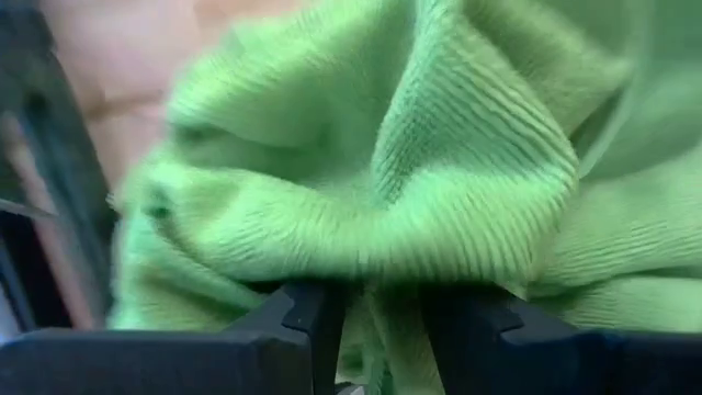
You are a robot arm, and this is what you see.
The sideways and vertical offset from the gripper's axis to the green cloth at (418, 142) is 1cm right and 4cm up.
